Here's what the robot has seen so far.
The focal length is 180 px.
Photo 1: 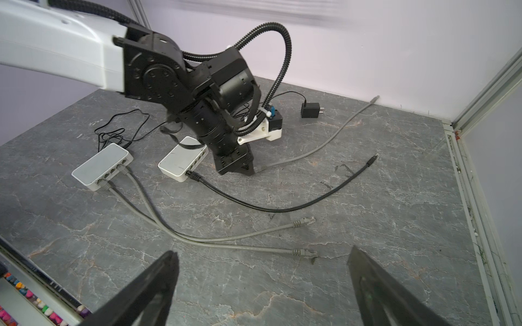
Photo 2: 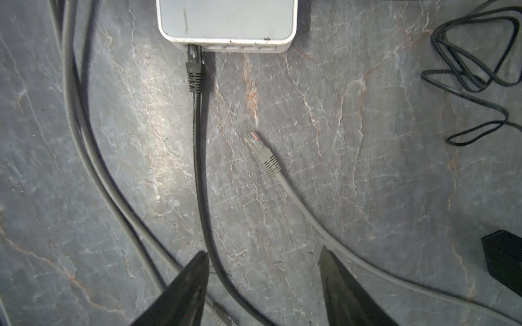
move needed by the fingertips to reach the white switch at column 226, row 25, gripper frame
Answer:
2.6 cm left, 10.8 cm up and 10.2 cm forward
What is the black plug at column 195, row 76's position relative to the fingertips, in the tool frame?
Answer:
5.5 cm left, 7.5 cm up and 10.2 cm forward
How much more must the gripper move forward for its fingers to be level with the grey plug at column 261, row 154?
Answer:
9.2 cm
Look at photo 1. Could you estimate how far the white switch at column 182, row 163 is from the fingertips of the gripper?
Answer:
37.6 cm
